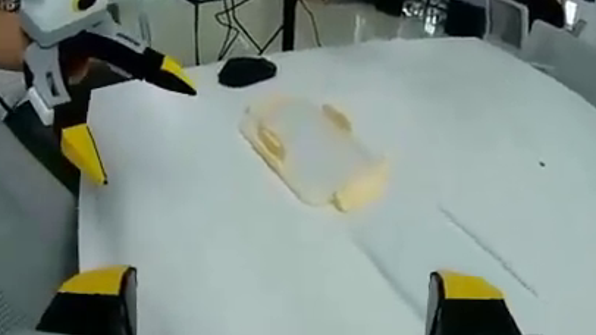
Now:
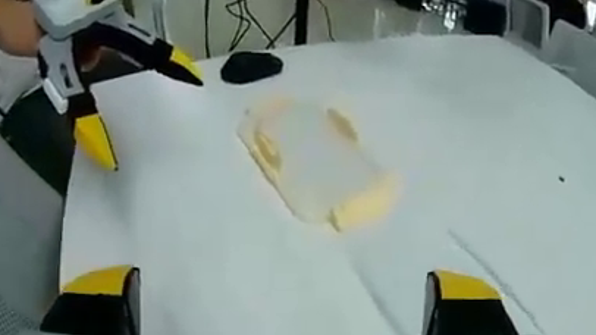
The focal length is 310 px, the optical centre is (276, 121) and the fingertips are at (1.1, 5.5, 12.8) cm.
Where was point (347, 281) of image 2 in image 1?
[353, 253]
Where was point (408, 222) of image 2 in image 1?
[404, 202]
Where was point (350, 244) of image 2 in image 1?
[351, 223]
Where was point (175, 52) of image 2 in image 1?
[166, 60]
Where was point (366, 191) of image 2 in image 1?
[363, 176]
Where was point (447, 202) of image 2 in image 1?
[437, 184]
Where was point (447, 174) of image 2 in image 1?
[436, 160]
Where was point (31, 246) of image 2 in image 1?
[48, 240]
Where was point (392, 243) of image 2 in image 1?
[391, 220]
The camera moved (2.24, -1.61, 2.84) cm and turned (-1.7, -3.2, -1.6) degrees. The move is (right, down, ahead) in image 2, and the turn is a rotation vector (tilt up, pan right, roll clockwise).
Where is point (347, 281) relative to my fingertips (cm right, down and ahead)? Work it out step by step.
Match in image 1: (353, 253)
Lens distortion: too large to triangulate
Depth by eye ≈ 21.6 cm
Right of the camera ≈ 5.5 cm
Down from the camera ≈ 12.5 cm
From the fingertips = (right, down, depth) − fingertips = (5.5, 12.5, 21.6) − (1.1, 5.5, 12.8) = (4.4, 7.0, 8.8) cm
Between the fingers? no
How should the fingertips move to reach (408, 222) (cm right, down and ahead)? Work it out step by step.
Match in image 1: (404, 202)
Lens distortion: too large to triangulate
Depth by eye ≈ 26.2 cm
Right of the camera ≈ 12.4 cm
Down from the camera ≈ 9.5 cm
From the fingertips = (right, down, depth) − fingertips = (12.4, 9.5, 26.2) − (1.1, 5.5, 12.8) = (11.3, 4.0, 13.4) cm
Between the fingers? no
